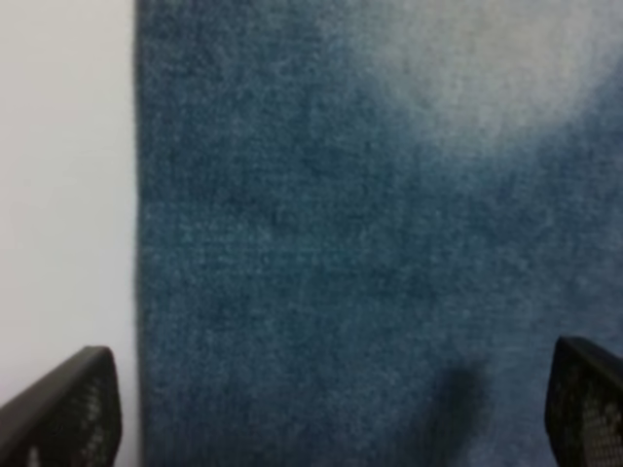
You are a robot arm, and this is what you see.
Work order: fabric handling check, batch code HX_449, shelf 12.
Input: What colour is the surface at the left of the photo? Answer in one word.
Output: White
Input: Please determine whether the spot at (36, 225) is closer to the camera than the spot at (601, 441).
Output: no
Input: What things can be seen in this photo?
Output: A dark blue cloth, a pale surface and two black gripper fingertips can be seen.
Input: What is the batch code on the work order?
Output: The batch code is HX_449.
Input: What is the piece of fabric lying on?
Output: The fabric is lying on a plain white surface.
